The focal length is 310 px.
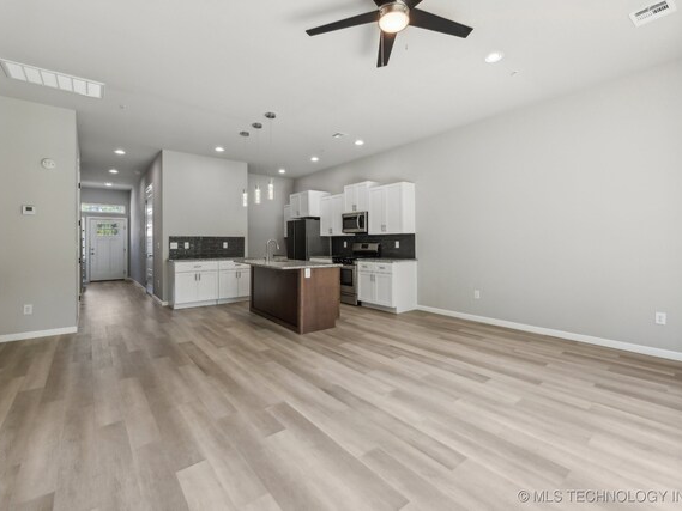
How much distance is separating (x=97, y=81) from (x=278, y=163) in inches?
149

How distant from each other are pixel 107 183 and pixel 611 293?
11472mm

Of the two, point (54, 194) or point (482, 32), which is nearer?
point (482, 32)

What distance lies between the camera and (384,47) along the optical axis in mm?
2513

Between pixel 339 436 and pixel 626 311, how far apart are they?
11.3ft

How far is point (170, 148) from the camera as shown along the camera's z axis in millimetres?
5887

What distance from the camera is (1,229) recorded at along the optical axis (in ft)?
12.8

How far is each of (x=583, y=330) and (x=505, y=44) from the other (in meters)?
3.26

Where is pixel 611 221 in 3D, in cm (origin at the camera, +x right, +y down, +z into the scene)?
(303, -37, 336)

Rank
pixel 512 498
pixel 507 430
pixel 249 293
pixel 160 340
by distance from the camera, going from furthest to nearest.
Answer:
1. pixel 249 293
2. pixel 160 340
3. pixel 507 430
4. pixel 512 498

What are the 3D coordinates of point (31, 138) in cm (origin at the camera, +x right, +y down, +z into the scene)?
(-390, -149, 406)

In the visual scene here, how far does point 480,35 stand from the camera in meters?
2.68

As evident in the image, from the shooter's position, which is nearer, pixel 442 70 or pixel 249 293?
pixel 442 70

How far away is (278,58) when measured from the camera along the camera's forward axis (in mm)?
3050

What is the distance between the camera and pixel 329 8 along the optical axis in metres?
2.44

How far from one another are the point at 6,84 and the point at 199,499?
4831 mm

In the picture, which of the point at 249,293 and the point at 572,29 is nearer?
the point at 572,29

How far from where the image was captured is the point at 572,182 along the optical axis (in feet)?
12.0

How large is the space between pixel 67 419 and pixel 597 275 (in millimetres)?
5056

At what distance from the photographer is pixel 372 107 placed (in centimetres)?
414

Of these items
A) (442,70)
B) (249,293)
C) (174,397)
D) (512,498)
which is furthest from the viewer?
(249,293)

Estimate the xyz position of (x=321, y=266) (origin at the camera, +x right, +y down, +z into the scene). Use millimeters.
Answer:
(-253, 147, 4238)

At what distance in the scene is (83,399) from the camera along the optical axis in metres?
2.45
